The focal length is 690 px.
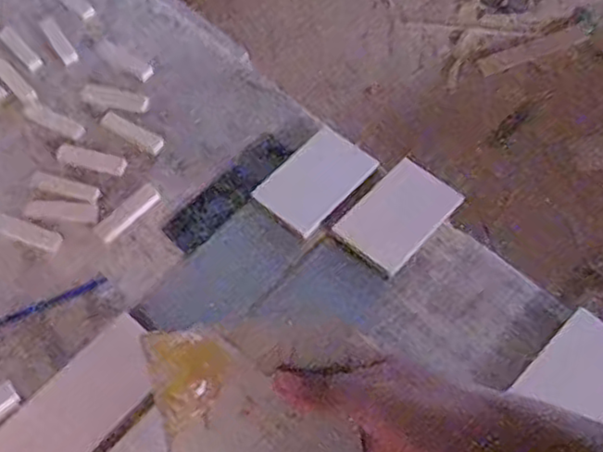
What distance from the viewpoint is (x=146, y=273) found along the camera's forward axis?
0.783 meters

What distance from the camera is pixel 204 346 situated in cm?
72.6

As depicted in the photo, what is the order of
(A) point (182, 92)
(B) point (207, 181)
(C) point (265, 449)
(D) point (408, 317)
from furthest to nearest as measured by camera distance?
1. (A) point (182, 92)
2. (B) point (207, 181)
3. (D) point (408, 317)
4. (C) point (265, 449)

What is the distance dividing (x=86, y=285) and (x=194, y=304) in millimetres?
131

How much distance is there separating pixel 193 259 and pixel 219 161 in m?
0.139

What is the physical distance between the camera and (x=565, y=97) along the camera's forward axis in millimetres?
772

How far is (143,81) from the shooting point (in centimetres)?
94.3

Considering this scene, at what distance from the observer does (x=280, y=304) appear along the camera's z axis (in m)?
0.759

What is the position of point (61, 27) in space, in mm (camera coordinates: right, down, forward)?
(-348, -288, 994)

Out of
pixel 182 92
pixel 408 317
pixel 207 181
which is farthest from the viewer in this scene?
pixel 182 92

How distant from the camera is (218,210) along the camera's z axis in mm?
821

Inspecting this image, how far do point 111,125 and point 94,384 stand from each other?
34.7cm

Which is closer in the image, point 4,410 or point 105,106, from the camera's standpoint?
point 4,410

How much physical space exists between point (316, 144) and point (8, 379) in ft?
1.463

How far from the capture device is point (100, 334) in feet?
2.484

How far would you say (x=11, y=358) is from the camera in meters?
0.747

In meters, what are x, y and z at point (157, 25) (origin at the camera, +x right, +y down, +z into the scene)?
(-0.209, -0.290, 0.998)

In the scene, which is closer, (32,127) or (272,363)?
(272,363)

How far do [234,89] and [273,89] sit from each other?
5.3cm

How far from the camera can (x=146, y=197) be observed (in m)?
0.840

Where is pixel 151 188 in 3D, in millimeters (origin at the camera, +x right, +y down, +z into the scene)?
(-185, -46, 846)

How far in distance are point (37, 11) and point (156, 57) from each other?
209mm

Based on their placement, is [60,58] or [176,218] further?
[60,58]
